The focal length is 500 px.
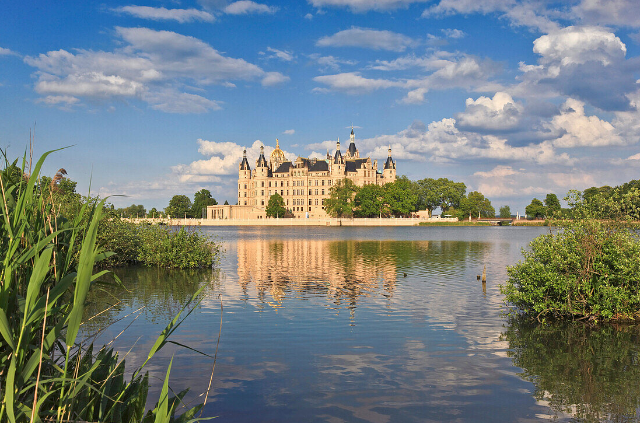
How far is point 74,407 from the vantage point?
3.93 m

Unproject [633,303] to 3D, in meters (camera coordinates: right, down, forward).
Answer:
(7.60, 2.22, 12.22)

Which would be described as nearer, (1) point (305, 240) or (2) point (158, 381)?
(2) point (158, 381)

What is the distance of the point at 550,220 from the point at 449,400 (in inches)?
313

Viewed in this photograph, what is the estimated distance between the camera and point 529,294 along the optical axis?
13.4 meters

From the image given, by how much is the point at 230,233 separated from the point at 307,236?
16.7 meters

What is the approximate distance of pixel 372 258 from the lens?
108 ft

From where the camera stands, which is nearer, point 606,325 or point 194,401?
point 194,401

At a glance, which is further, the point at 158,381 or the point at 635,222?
the point at 635,222

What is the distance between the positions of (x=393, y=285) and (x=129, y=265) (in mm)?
13563

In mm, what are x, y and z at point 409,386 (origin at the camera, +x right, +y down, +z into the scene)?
(1542, 3024, 8717)

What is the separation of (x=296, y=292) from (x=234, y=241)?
121 feet

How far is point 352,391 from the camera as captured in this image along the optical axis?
848 centimetres

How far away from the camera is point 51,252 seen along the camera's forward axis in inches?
126

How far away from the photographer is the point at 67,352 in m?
3.26

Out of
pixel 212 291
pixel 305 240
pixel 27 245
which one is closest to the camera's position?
pixel 27 245

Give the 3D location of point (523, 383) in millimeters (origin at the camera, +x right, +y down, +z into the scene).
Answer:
(3582, 3029, 8880)

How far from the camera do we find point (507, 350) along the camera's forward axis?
10.9m

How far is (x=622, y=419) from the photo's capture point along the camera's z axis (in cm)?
735

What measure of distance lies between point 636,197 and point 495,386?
7255 mm

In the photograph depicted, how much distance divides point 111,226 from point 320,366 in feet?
56.9

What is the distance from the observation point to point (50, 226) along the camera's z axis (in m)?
3.59

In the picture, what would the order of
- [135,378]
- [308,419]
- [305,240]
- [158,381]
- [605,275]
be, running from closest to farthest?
[135,378]
[308,419]
[158,381]
[605,275]
[305,240]
